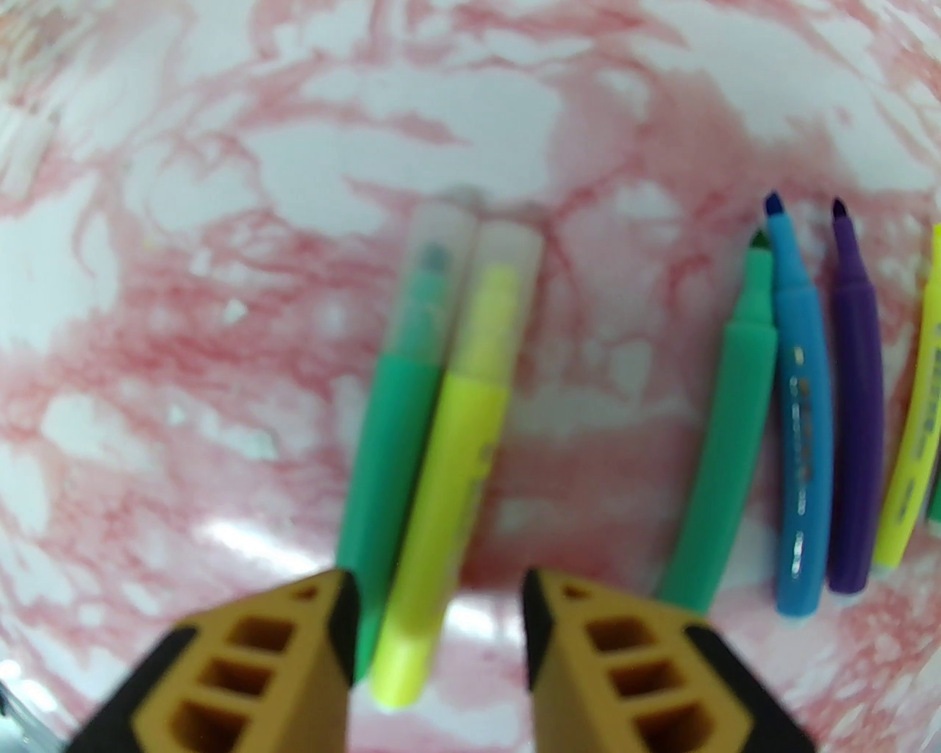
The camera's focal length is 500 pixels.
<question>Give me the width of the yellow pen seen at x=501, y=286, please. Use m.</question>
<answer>0.015 metres</answer>
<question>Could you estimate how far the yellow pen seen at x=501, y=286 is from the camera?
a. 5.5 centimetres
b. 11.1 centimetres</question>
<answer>b. 11.1 centimetres</answer>
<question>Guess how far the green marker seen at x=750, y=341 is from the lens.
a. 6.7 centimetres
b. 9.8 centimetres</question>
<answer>b. 9.8 centimetres</answer>
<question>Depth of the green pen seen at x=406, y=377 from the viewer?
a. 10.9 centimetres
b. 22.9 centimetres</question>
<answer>a. 10.9 centimetres</answer>
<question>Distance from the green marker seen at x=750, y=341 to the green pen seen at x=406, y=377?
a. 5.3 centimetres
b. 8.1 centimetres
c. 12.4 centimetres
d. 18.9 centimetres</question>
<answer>b. 8.1 centimetres</answer>
